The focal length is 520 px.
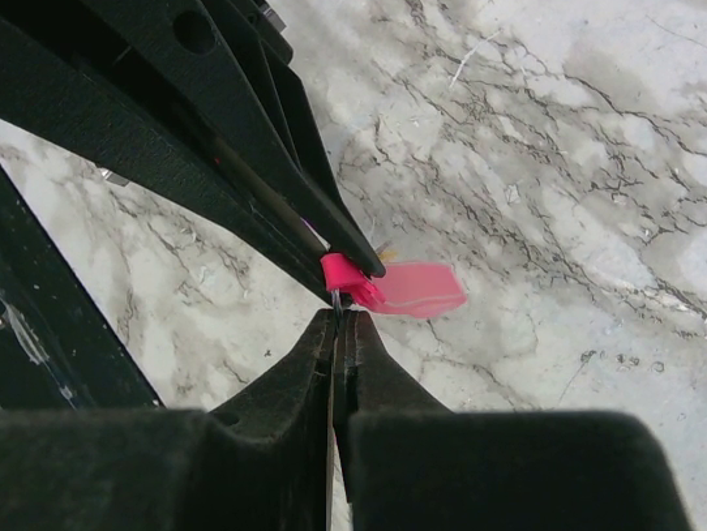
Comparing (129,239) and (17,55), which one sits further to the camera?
(129,239)

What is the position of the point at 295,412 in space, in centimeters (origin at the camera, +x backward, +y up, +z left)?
(-7.6, -2.2, 0.8)

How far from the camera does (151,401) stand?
0.374 m

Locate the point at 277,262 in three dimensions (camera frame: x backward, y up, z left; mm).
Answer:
(-142, 1, 21)

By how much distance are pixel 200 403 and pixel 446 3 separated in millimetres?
304

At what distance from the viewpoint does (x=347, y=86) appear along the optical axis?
0.314 meters

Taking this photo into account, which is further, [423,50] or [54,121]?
[423,50]

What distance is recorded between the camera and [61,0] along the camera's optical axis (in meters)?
0.103

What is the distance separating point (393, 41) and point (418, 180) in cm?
8.5

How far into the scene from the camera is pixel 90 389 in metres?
0.389

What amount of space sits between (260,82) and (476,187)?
0.178 metres

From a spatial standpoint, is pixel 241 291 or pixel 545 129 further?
pixel 241 291

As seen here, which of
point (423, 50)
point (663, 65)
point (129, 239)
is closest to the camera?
point (663, 65)

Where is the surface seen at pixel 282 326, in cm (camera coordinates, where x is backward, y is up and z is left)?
(-33.8, -4.0, 4.6)

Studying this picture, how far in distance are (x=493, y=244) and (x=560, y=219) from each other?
0.039 meters

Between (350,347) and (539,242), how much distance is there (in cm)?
20.7

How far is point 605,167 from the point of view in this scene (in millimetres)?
273

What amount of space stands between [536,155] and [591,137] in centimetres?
3.0

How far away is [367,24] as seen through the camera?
0.308 metres

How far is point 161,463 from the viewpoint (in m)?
0.032

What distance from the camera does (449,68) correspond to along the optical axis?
295 millimetres

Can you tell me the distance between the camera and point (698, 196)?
26.0 cm

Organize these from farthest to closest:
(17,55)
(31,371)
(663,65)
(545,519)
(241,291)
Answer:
(31,371), (241,291), (663,65), (17,55), (545,519)
